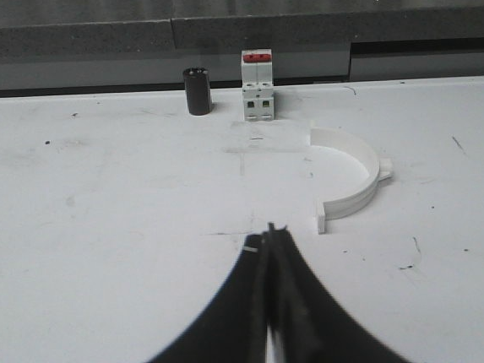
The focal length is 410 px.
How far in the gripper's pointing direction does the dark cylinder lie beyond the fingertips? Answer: around 38.2 cm
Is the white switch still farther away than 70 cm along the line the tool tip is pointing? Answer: nope
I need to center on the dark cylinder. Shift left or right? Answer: left
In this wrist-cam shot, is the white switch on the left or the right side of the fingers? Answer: left
